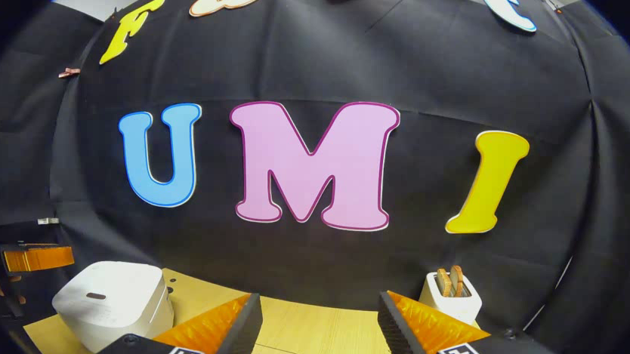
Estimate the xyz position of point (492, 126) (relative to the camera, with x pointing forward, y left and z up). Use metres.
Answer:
(0.443, -0.407, 0.141)

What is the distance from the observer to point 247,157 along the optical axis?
0.527 metres

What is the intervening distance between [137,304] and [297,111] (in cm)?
56.2

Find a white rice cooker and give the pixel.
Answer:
(112,301)

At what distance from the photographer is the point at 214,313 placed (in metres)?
0.106

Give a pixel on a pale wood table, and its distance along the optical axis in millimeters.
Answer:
(325, 345), 463 millimeters

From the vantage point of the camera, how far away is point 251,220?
567 mm

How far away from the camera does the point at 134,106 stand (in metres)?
0.538

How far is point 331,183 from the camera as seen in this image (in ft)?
1.687

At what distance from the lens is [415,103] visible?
0.469 m

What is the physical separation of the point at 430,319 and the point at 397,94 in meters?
0.486

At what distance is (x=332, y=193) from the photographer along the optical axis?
0.518m

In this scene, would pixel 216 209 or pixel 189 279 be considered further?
pixel 189 279

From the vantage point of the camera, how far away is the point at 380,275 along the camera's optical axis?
0.579 meters

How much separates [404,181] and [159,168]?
24.51 inches

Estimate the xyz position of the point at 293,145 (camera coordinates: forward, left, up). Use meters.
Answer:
(0.509, 0.045, 0.076)

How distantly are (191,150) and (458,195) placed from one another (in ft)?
2.140

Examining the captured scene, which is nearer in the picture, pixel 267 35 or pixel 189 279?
pixel 267 35

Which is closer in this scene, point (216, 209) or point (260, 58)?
point (260, 58)
